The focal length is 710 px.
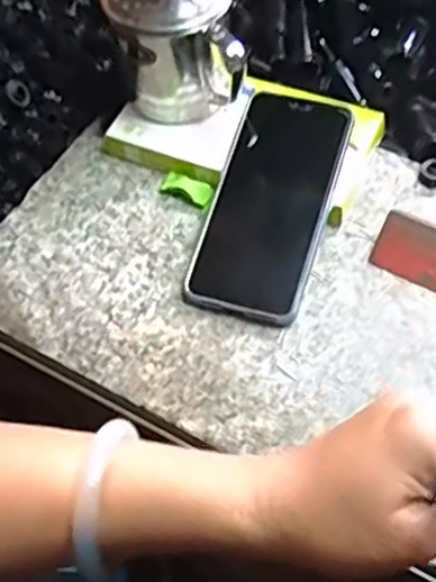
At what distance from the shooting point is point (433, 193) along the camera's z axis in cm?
50.3

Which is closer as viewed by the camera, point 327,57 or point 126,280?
point 126,280

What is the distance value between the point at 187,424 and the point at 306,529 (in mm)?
162

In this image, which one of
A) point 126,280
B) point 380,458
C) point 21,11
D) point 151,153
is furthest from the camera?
point 21,11

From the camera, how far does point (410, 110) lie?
53.4 centimetres

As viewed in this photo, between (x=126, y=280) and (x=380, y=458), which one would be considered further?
(x=126, y=280)

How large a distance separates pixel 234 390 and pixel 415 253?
15.3cm

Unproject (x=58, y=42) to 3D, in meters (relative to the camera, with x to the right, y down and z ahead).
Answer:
(-0.120, -0.186, 0.569)

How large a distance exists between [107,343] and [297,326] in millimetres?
120

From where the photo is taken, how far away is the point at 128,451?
0.974 feet

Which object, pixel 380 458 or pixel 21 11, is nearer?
pixel 380 458

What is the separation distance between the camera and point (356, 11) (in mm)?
554

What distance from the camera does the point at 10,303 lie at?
46.7cm

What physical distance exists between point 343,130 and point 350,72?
0.309ft

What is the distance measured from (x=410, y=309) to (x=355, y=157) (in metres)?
0.125

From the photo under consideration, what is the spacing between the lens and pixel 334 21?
22.09 inches

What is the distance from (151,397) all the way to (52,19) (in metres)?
0.326

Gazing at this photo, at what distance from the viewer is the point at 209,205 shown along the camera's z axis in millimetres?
497

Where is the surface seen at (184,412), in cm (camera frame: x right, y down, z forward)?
(-2.0, 7.3, 41.5)

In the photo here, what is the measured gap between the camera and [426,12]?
1.781ft

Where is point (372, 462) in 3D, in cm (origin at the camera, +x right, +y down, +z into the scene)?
(5.7, 6.3, 25.2)

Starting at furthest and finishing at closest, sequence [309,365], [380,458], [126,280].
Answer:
1. [126,280]
2. [309,365]
3. [380,458]

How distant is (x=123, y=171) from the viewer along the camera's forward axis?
1.746 ft
